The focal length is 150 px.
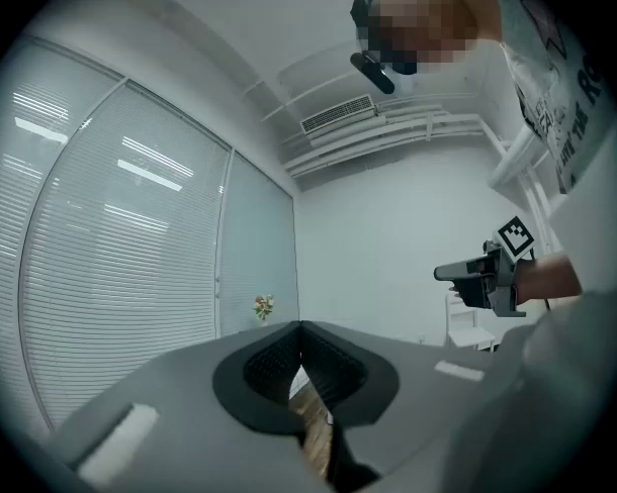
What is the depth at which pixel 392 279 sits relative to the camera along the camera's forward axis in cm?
160.7

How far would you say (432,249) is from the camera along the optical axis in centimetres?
151.1

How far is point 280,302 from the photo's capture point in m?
1.503

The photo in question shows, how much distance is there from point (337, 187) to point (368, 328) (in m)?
2.000

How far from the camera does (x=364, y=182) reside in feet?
6.871

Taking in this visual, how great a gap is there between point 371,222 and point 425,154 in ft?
4.867

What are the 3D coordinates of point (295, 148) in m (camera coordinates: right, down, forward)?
(-0.199, -1.633, 2.264)

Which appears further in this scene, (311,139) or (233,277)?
(311,139)

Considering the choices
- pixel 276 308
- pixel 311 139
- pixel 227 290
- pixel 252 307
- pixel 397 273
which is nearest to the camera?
pixel 227 290

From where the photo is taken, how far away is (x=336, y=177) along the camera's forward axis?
7.629ft

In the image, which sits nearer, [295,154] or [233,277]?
[233,277]

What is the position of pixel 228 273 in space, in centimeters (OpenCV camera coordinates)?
(-58.1, 19.4, 101.4)

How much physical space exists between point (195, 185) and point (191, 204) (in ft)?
0.499

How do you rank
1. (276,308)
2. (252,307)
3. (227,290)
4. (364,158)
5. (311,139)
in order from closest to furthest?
(227,290), (252,307), (276,308), (311,139), (364,158)

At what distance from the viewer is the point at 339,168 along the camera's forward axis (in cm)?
235.8

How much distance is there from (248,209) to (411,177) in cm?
215.8

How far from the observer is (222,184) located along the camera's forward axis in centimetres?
107.2

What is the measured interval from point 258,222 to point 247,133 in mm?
1051

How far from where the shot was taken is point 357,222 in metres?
1.964

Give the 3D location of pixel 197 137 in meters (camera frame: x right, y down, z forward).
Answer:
(-0.849, -0.851, 0.870)

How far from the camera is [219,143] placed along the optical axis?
107.0cm

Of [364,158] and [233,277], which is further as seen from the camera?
[364,158]

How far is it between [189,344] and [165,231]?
0.657 metres
